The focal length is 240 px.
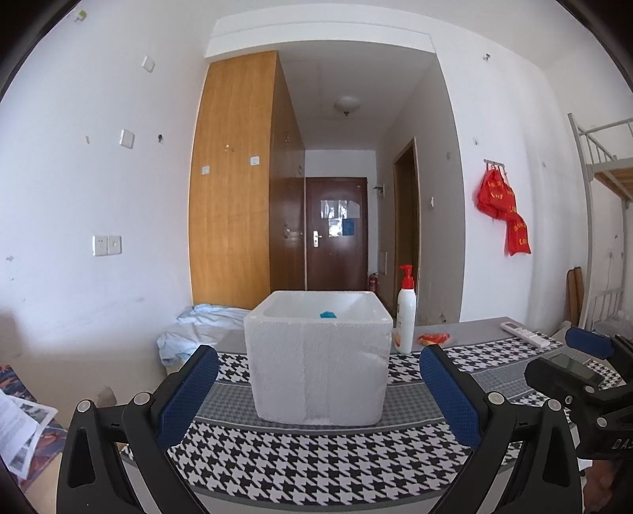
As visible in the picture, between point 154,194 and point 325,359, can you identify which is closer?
point 325,359

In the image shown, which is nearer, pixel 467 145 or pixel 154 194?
pixel 154 194

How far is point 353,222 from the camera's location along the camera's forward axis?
3.944 meters

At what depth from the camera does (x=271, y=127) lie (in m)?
1.416

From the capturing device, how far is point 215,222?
149.8 centimetres

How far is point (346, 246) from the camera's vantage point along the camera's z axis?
4.002 metres

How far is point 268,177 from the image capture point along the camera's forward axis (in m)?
1.449

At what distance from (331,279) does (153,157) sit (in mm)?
3345

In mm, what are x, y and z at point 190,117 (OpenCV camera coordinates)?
(-915, -1131, 1296)

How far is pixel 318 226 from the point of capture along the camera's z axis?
156.22 inches

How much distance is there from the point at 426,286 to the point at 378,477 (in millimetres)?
2053

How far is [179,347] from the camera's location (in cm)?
108.0

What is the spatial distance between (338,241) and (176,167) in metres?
3.002

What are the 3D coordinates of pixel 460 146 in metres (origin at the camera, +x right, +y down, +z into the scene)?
(0.954, -0.868, 1.266)

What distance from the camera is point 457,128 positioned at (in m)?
1.246

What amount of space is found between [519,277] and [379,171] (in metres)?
2.854

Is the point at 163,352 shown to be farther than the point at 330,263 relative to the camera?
No
